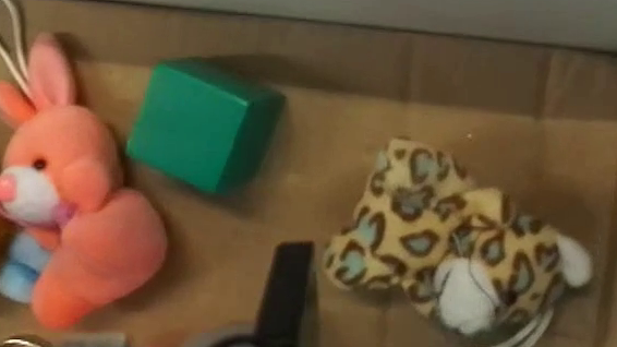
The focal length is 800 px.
Is the green block seen at (209, 115) too wide for the jaws at an opening of 0.6 inches? True or false? -> True.
Look at the pink toy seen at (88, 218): is the green block seen at (209, 115) to its left or its right in the photo? -> Right.
The green block seen at (209, 115) is the goal: which vertical direction on screen gets the pink toy there? -> Up.
